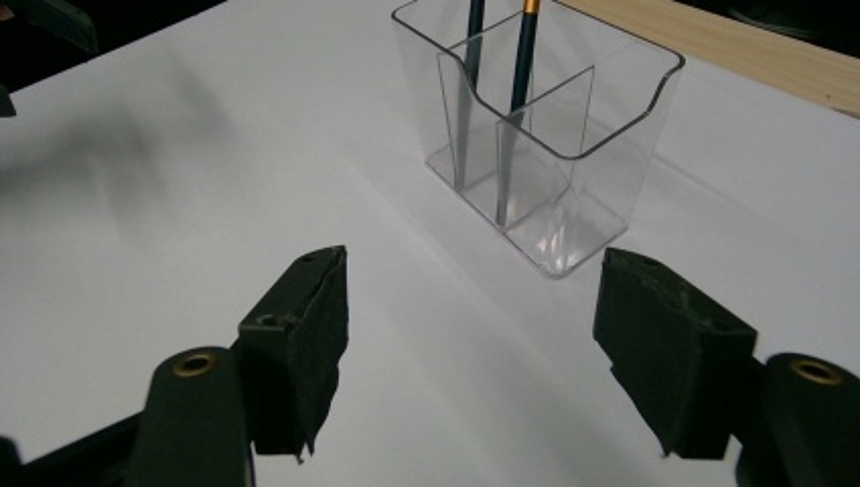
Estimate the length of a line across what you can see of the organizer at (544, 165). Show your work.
Actual size: about 13.0 cm
Opposite edges: (411, 89), (645, 171)
Size in pixels = sqrt((645 - 411)^2 + (171 - 89)^2) = 248 px
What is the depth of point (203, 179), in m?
0.332
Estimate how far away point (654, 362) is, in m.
0.079
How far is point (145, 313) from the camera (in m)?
0.266
